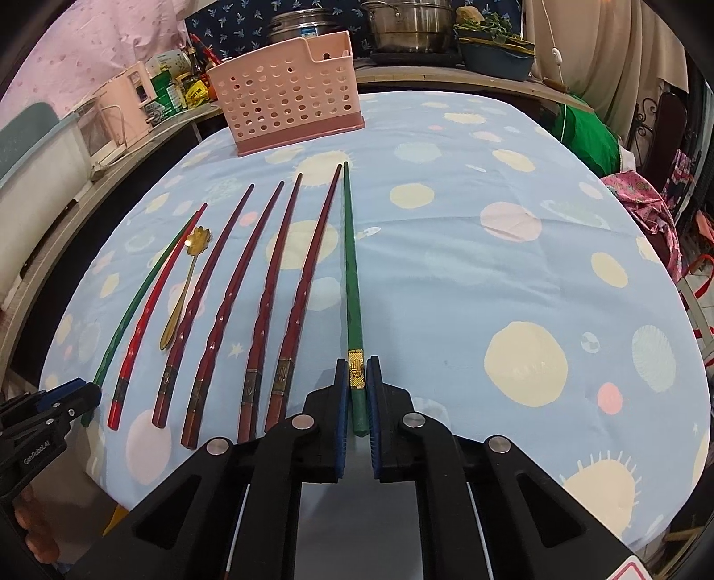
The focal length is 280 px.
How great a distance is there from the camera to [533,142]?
25.9 centimetres

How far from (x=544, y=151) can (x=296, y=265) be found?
318 millimetres

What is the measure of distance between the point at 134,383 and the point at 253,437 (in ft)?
0.36

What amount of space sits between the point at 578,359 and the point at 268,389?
0.535ft

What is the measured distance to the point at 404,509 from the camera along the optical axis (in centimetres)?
8.8

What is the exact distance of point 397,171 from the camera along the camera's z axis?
22.9 cm

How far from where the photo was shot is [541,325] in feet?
0.41

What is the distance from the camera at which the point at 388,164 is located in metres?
0.24

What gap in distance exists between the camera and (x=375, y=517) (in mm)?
88

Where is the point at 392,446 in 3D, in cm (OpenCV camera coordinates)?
(0.9, 4.0, 6.7)

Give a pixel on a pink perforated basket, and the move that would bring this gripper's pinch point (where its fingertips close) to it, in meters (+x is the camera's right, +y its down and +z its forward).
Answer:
[290,103], offset (-0.087, -0.285, 0.148)

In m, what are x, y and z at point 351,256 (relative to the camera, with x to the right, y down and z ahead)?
(-0.004, -0.027, 0.172)

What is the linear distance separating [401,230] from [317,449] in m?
0.15

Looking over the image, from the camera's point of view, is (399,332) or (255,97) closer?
(399,332)

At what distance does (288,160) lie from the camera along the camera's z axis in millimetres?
280

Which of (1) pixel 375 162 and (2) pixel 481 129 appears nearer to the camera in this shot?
(1) pixel 375 162

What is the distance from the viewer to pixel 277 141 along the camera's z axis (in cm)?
31.9

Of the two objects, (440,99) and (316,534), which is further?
(440,99)
